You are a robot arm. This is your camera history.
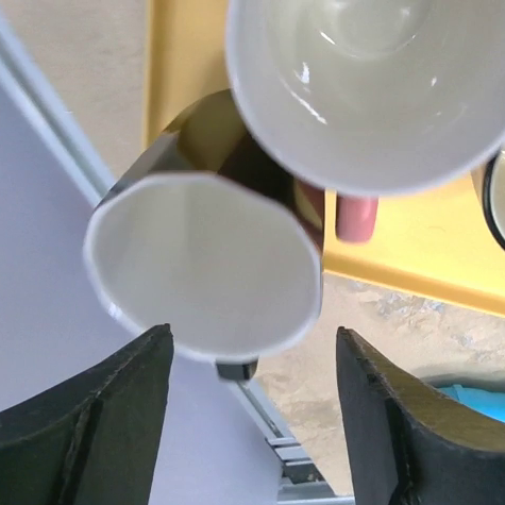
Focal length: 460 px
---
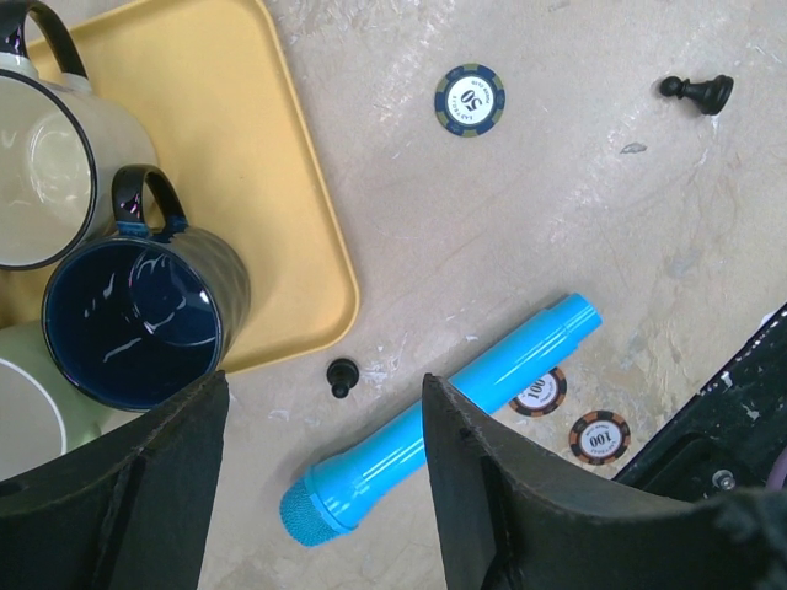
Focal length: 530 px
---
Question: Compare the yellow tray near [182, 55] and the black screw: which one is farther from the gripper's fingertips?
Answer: yellow tray

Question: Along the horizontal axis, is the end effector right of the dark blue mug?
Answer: yes

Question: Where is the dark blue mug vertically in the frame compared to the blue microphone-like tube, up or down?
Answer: up

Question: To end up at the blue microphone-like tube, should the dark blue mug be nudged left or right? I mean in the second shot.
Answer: right

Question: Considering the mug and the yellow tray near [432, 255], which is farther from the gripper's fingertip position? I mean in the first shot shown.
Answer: yellow tray

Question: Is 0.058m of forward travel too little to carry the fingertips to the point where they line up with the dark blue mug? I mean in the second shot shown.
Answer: yes

